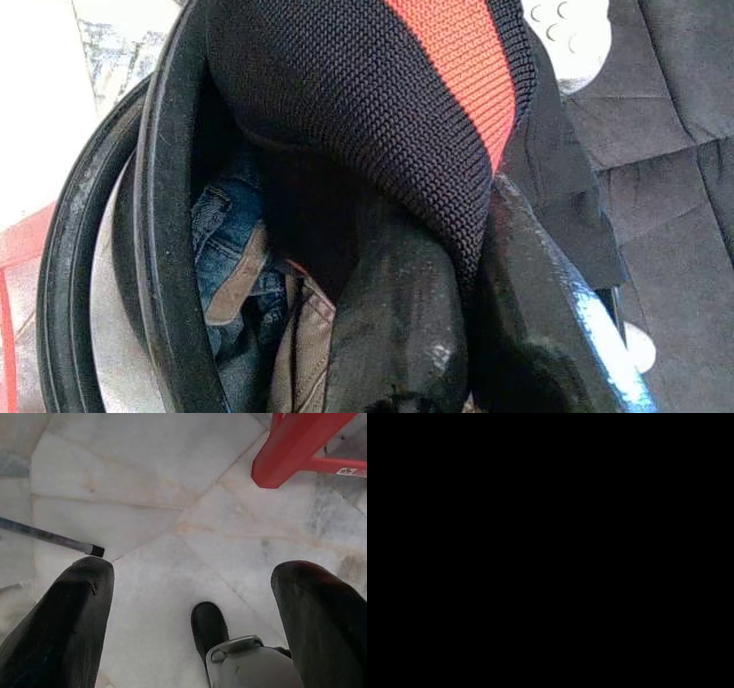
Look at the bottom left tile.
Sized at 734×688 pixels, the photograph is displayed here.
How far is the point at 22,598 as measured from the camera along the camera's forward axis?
0.652 metres

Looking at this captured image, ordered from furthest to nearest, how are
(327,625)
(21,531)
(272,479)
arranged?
(272,479)
(21,531)
(327,625)

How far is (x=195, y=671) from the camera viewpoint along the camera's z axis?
63.5cm

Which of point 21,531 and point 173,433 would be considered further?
point 173,433

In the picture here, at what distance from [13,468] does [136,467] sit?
28.4 centimetres

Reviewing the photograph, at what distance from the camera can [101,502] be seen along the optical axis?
2.213ft

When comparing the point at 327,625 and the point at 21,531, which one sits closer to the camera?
the point at 327,625

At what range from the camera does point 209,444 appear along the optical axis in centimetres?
68.7

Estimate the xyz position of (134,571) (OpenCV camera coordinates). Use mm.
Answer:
(-105, 45, 658)

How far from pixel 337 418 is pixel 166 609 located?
0.454 metres

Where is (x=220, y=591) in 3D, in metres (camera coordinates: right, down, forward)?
(0.079, 0.086, 0.653)

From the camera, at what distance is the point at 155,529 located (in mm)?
668

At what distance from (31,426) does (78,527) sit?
268 mm

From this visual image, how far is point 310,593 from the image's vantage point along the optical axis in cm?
7.9

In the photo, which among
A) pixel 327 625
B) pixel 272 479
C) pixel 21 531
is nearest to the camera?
pixel 327 625

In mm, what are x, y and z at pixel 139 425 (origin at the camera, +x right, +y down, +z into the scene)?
(-101, -285, 694)

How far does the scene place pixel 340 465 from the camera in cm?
55.0

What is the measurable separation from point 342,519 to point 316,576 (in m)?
0.667

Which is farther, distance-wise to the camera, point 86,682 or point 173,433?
point 173,433

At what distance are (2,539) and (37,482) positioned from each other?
151 mm

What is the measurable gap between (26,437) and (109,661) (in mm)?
540

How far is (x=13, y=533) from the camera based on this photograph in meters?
0.666

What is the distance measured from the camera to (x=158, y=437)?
691 mm
